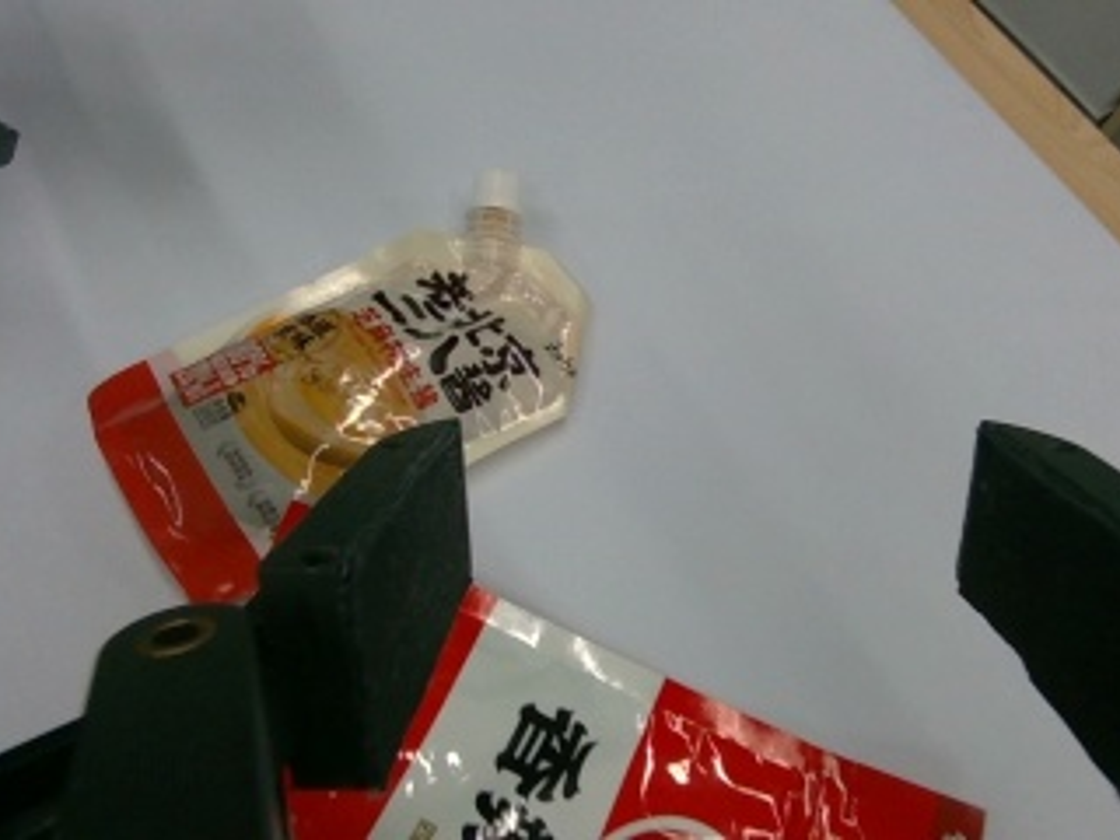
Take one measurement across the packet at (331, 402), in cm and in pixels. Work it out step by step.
Real size ≈ 16.1 cm
Edges: (133, 511), (566, 275)
Size in the image = √((566 − 133)² + (511 − 275)²) = 493 px
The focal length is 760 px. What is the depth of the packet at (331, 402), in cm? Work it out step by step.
Distance from the camera = focal length × real size / size in the image = 760 × 16.1 / 493 = 24.8 cm
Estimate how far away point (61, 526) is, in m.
0.23
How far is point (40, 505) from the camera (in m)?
0.23
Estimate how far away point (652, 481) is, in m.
0.27
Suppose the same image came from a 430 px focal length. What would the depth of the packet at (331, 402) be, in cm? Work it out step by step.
Distance from the camera = focal length × real size / size in the image = 430 × 16.1 / 493 = 14.0 cm
